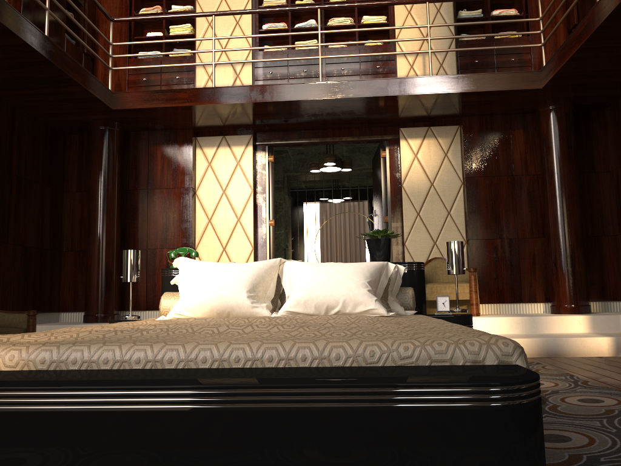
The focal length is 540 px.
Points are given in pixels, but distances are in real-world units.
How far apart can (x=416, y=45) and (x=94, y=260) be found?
3815mm

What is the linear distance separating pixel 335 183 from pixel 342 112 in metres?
2.30

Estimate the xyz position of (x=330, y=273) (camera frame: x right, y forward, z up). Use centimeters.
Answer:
(9, 237, -18)

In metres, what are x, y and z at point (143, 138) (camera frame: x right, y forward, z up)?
(-1.71, 5.51, 0.97)

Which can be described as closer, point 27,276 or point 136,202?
point 27,276

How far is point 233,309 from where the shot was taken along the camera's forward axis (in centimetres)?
235

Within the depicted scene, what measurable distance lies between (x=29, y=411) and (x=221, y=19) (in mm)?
5423

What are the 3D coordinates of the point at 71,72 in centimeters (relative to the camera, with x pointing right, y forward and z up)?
(-186, 417, 124)

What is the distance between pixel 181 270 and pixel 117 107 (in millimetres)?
2914

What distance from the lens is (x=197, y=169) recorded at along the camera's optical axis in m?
5.53

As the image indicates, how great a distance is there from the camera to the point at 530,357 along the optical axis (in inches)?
155

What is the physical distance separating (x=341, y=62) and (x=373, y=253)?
10.2 feet

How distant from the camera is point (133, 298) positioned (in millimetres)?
5328

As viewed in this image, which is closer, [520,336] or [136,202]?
[520,336]

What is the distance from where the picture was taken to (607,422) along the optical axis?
192 cm

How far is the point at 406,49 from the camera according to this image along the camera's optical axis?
5.50 m

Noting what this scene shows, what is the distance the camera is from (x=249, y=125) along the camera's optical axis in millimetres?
5433

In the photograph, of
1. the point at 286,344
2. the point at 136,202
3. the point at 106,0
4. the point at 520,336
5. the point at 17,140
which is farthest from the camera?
the point at 106,0

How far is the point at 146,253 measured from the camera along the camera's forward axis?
5373 mm

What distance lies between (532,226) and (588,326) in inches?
44.5

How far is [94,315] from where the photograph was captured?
16.2 ft

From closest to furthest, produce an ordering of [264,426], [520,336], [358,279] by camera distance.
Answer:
[264,426]
[358,279]
[520,336]
